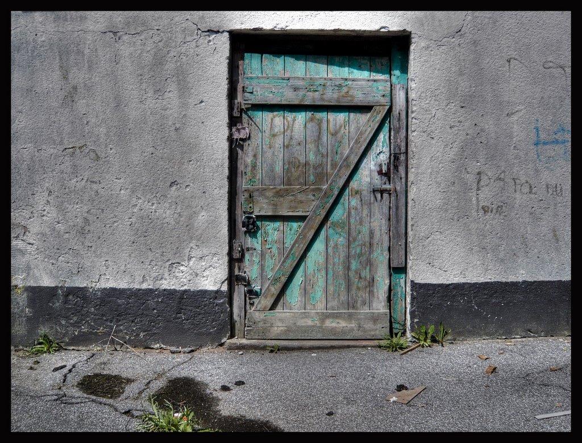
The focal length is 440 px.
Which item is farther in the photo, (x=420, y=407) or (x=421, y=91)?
(x=421, y=91)

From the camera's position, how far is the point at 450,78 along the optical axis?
3.59 meters

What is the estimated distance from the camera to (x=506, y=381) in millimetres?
3018

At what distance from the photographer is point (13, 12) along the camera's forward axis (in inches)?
142

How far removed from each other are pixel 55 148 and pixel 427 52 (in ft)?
10.4

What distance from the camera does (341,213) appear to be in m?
3.73

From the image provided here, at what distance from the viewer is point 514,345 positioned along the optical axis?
3551 millimetres

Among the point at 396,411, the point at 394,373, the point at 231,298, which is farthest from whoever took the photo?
the point at 231,298

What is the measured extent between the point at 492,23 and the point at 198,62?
2.44 metres

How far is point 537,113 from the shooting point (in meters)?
3.63

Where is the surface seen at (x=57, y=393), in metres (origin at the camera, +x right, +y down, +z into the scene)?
(-1.57, 1.16, 2.95)

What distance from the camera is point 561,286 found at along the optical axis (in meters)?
3.66

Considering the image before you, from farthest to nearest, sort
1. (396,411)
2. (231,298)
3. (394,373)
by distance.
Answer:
1. (231,298)
2. (394,373)
3. (396,411)

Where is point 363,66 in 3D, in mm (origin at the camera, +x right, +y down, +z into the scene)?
(618, -1319, 3727)

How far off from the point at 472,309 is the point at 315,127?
2.00m

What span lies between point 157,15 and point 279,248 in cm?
217

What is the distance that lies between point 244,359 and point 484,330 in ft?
6.56

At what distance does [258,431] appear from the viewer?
252cm

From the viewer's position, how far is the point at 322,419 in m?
2.58

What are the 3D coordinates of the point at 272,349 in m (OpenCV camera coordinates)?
(-0.15, 1.06, 3.61)

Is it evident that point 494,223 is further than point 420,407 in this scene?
Yes

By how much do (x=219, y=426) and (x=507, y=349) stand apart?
2.34 metres
